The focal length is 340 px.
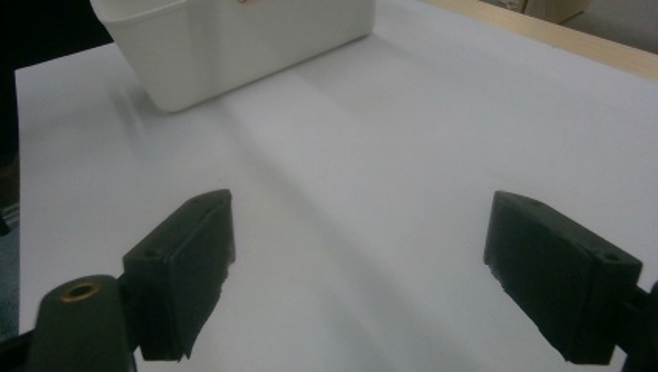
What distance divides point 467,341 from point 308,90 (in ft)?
0.84

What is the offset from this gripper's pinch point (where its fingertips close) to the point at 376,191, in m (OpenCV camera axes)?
(0.025, -0.003, 0.129)

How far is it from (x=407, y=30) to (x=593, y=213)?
290 millimetres

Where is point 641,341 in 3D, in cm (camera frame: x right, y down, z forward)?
(5.6, 2.8, 6.0)

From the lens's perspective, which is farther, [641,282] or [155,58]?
[155,58]

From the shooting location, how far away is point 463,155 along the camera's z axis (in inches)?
10.10

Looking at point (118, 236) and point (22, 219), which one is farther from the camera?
point (22, 219)

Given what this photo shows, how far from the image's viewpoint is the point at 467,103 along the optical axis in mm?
300

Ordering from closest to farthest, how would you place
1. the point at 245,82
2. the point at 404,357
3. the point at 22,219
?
the point at 404,357, the point at 22,219, the point at 245,82

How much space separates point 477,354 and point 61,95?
470mm

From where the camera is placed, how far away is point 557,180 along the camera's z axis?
0.760 ft

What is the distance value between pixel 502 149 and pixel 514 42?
18.0cm

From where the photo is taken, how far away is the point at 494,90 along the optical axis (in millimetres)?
308

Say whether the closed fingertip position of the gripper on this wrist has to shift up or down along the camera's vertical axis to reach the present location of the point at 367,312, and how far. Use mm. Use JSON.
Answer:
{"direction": "down", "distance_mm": 62}

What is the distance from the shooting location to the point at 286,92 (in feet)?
1.11

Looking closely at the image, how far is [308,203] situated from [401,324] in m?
0.10

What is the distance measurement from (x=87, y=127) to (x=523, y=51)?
44.9cm

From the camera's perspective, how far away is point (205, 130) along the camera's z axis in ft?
1.01

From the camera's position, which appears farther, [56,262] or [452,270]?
[56,262]

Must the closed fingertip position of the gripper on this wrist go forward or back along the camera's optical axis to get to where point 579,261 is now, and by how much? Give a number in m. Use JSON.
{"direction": "back", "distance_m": 0.045}

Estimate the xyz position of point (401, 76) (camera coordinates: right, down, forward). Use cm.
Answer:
(7.3, -10.9, 33.7)

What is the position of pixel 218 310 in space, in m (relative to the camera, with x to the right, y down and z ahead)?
(-0.063, 0.072, 0.193)

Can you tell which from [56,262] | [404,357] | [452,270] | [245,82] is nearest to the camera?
[404,357]

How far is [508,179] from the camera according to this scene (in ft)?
0.78

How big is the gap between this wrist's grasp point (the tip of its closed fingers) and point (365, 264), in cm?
10.0

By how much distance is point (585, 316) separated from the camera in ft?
0.22

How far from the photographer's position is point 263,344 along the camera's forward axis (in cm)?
17.8
